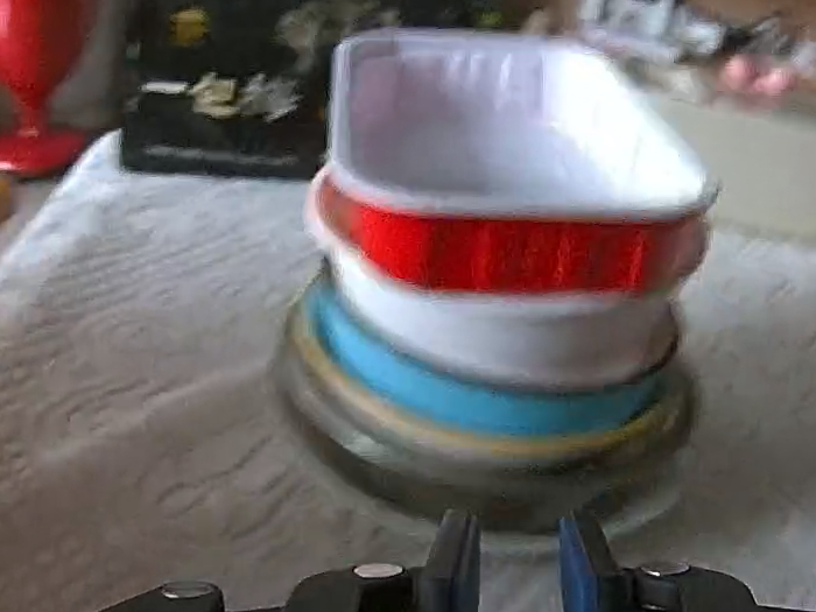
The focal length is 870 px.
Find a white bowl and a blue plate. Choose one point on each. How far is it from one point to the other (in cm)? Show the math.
White bowl: pixel (513, 342), depth ≈ 27.6 cm
Blue plate: pixel (371, 363), depth ≈ 29.5 cm
Offset across the image ≈ 4.9 cm
Depth offset = 29.5 − 27.6 = 1.9 cm
Straight-line distance = √(offset across the image² + depth offset²) = √(4.9² + 1.9²) = 5.3 cm
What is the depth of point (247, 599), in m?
0.295
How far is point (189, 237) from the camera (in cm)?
52.4
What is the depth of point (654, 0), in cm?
208.3
